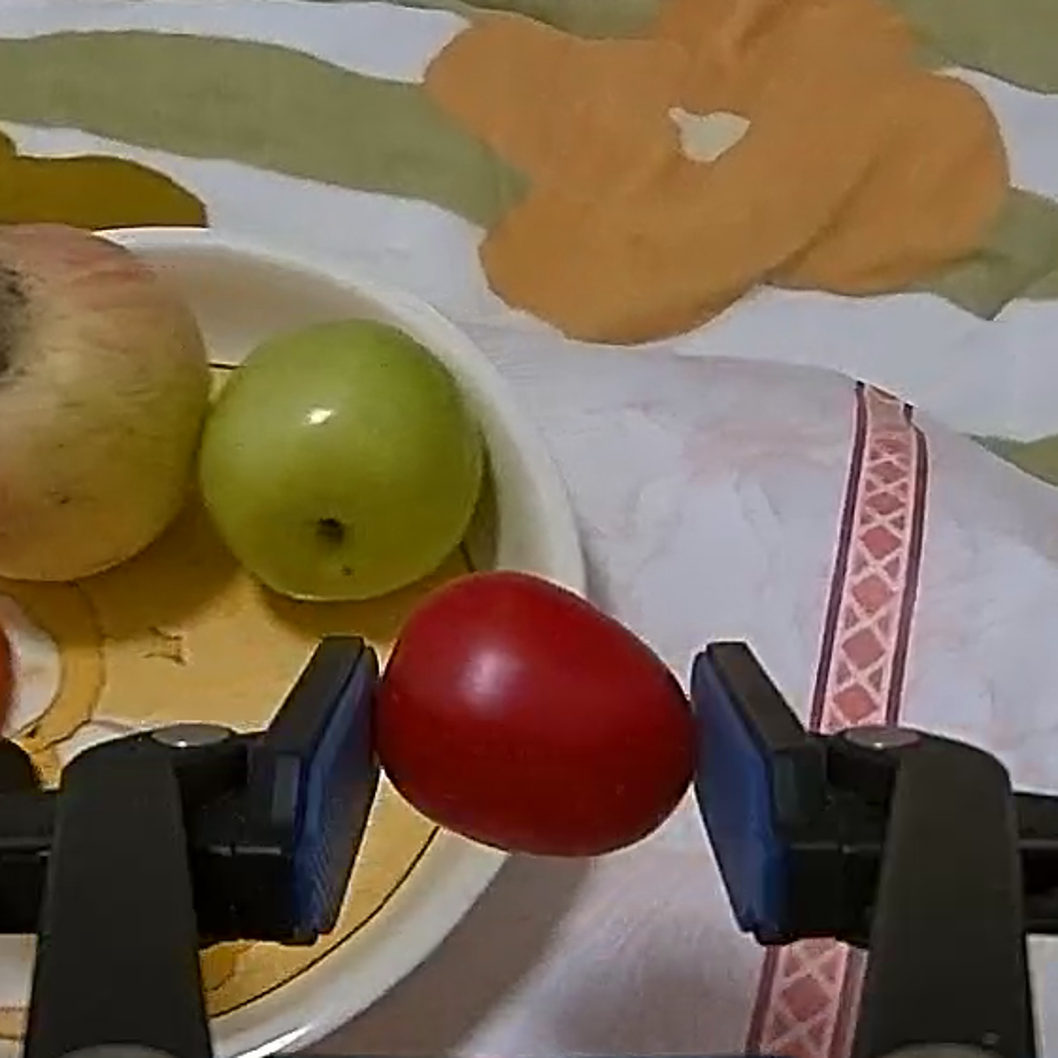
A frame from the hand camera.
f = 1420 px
Which direction, left or right in the image, do you nudge the green apple at 338,455 to move it farther from the big reddish-yellow apple at 38,400? Answer: Right.
If the green apple at 338,455 is struck on the side facing away from the red tomato at 534,708, which way does it get knocked from the camera's view, left or right? Answer: Right.
